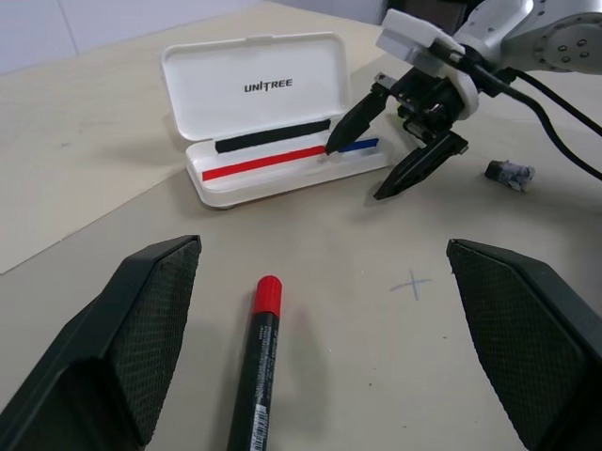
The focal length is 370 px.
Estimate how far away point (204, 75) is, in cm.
31.6
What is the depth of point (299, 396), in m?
0.188
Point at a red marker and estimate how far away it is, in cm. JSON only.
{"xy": [254, 395], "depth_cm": 17.3}
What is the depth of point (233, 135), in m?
0.344
